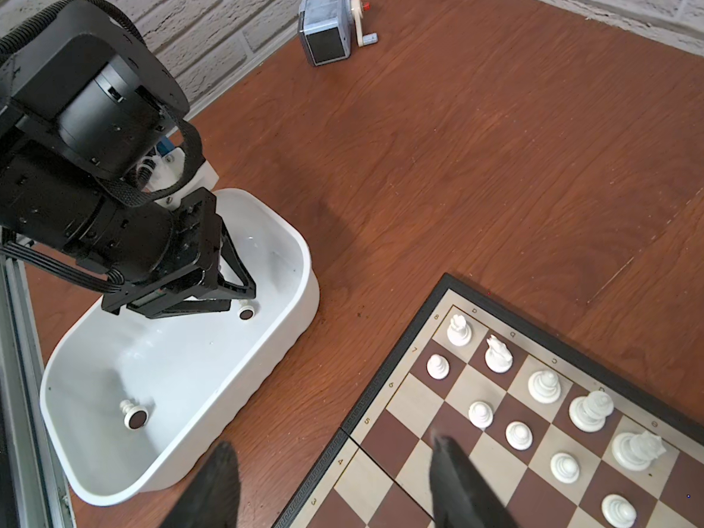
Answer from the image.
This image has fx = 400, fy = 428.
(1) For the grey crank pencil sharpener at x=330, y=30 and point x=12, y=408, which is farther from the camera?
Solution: grey crank pencil sharpener at x=330, y=30
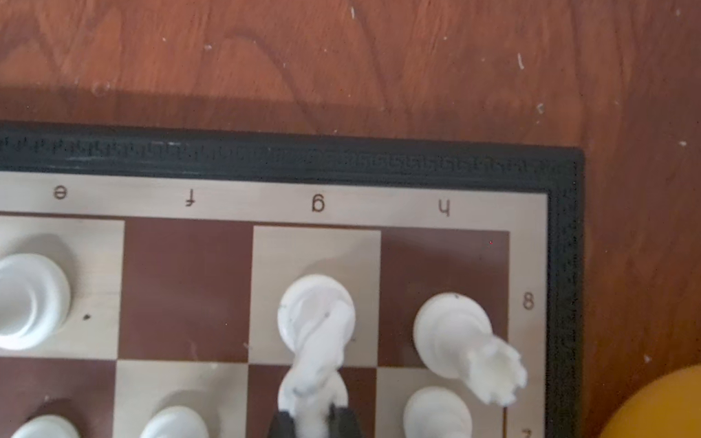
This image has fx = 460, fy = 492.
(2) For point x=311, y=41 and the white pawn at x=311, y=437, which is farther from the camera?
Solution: point x=311, y=41
